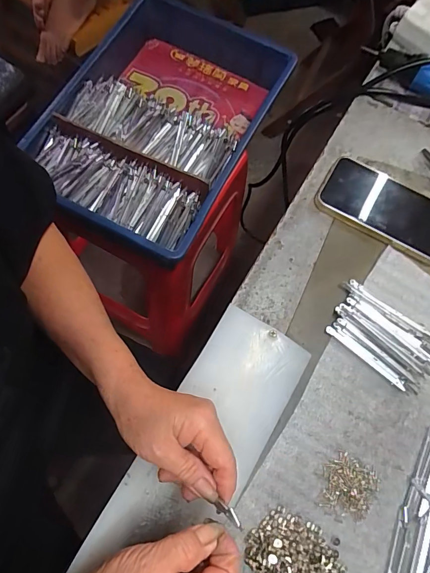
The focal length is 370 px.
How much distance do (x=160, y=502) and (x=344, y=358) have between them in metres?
0.217

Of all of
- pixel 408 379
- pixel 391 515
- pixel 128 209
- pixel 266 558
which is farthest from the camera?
pixel 128 209

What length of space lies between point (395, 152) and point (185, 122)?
10.74 inches

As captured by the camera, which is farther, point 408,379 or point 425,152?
point 425,152

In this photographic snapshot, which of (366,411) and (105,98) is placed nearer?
(366,411)

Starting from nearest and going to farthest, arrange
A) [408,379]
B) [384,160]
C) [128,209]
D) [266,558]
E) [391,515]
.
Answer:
1. [266,558]
2. [391,515]
3. [408,379]
4. [384,160]
5. [128,209]

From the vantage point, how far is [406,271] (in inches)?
16.05

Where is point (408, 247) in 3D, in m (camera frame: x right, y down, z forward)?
(0.200, -0.037, 0.417)

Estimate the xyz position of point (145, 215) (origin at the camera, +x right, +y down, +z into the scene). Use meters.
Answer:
(-0.099, -0.096, 0.520)

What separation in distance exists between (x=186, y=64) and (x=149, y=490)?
2.273 feet

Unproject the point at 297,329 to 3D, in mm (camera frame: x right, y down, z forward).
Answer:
(81, 45, 375)

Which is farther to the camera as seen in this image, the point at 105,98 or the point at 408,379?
the point at 105,98

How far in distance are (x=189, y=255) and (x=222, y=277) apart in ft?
2.115

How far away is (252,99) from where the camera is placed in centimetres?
68.9

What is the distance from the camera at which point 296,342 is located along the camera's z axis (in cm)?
36.7

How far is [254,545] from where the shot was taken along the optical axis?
11.47 inches

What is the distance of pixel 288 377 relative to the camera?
1.158 feet

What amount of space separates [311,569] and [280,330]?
207 millimetres

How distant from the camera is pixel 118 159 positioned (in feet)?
1.692

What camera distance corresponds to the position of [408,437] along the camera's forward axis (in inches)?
13.77

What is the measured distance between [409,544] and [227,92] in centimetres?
69.2

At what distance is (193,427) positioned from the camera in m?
0.251

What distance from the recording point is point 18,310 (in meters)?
0.274
